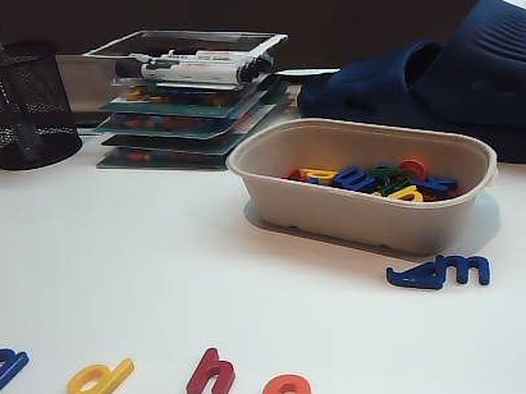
Estimate depth: the tray at (358, 205). [millimetres] Answer in JSON.
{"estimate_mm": 372}
Let me know the length of the tray at (358, 205). [millimetres] Answer in JSON.
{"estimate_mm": 165}
